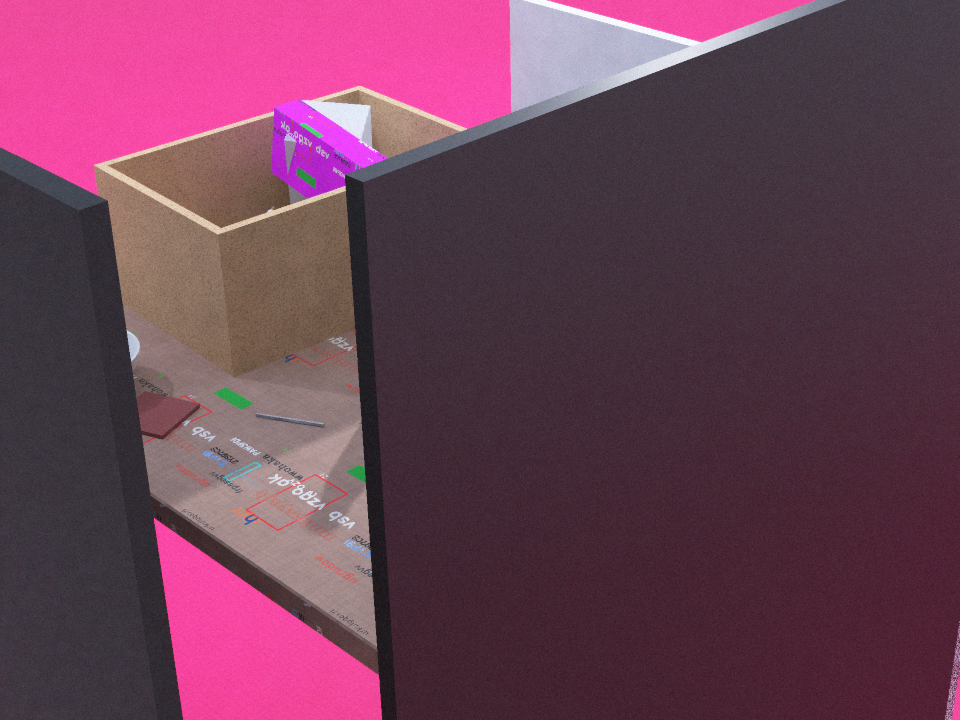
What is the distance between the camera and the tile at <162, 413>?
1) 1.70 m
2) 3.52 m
1
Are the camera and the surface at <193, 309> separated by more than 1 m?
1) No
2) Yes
2
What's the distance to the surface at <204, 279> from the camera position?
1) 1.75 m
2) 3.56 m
1
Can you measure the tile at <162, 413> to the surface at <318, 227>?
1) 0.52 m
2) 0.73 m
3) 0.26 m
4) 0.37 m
3
